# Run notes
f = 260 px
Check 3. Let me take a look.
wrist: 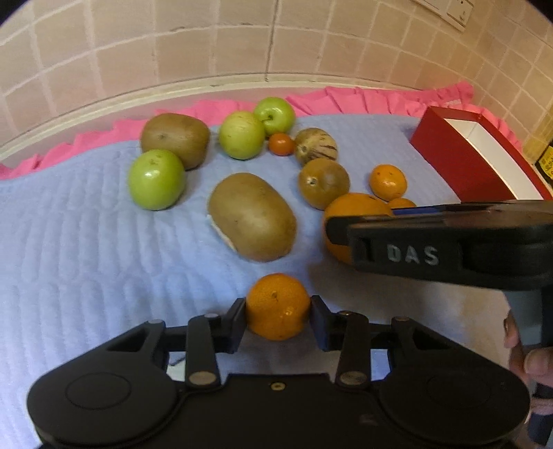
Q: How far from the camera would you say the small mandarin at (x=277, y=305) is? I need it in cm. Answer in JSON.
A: {"value_cm": 12.6}
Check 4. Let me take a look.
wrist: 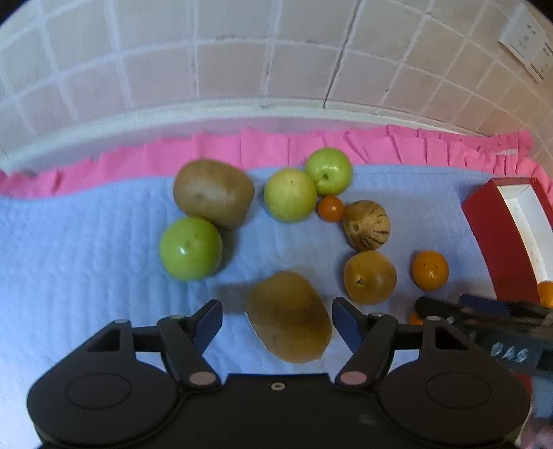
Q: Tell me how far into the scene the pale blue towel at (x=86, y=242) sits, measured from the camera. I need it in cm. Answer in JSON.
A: {"value_cm": 16.9}
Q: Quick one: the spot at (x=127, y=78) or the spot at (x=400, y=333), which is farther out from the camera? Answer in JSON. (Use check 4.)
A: {"value": "spot at (x=127, y=78)"}
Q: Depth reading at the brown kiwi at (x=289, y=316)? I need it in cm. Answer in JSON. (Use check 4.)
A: {"value_cm": 15.2}
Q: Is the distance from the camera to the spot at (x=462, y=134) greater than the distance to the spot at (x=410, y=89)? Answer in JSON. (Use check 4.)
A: {"value": true}
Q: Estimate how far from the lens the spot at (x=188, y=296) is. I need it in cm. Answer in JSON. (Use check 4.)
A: {"value_cm": 18.6}
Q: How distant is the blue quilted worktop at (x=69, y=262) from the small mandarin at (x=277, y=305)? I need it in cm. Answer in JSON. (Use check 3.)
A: {"value_cm": 14.1}
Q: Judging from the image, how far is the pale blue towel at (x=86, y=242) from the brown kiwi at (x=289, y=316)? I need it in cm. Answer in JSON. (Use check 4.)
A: {"value_cm": 16.9}
